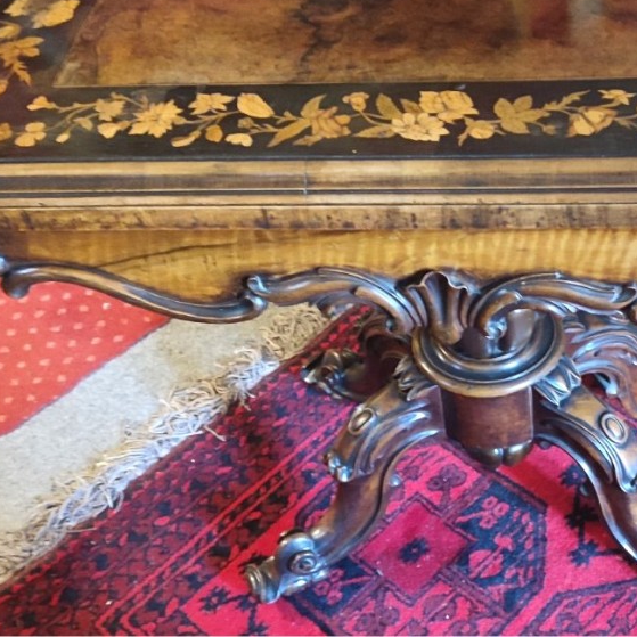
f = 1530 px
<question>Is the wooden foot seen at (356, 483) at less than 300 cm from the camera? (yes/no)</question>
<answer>yes</answer>
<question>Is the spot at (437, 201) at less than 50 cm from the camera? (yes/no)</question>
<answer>no</answer>
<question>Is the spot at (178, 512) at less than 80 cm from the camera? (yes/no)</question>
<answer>no</answer>
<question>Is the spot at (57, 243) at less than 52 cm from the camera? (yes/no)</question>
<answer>no</answer>
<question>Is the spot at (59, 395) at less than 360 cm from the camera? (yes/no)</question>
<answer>yes</answer>
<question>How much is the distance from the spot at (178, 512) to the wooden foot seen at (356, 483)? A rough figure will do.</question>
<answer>27 cm</answer>
